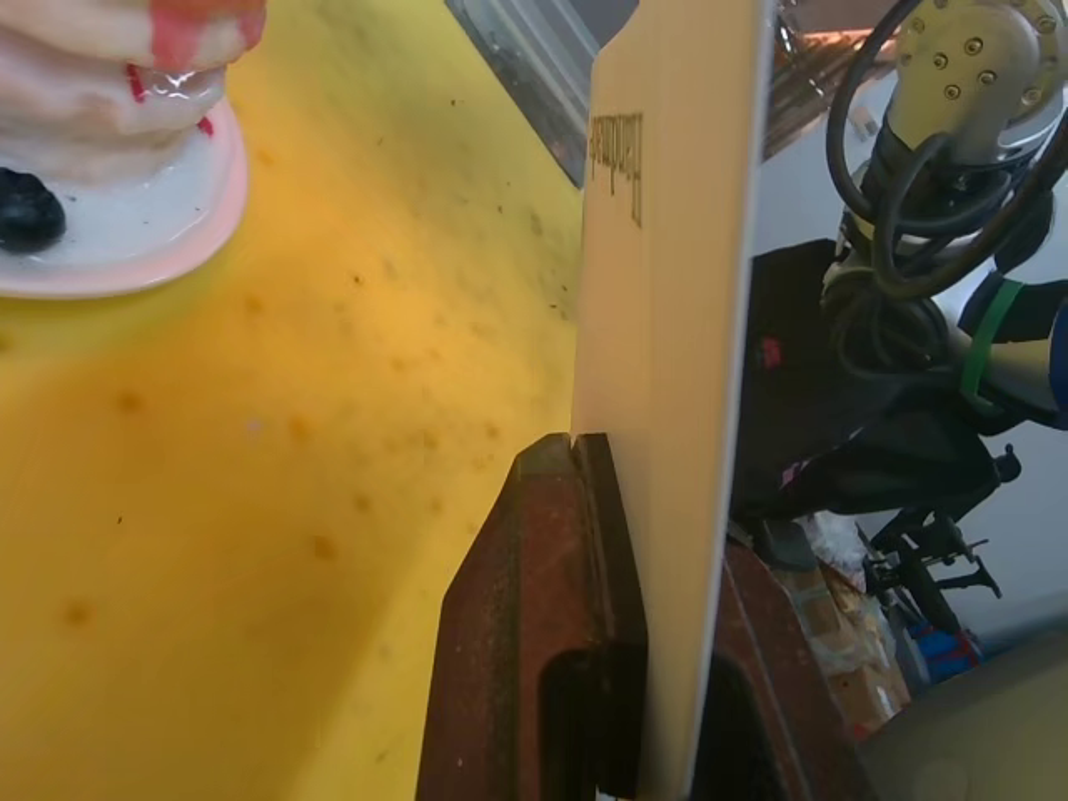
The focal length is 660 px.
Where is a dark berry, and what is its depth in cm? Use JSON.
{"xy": [30, 212], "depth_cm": 10.5}
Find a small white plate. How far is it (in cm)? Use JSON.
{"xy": [136, 237], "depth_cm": 12.6}
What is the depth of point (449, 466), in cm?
18.3
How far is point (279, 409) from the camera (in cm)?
14.6
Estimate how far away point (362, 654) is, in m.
0.132
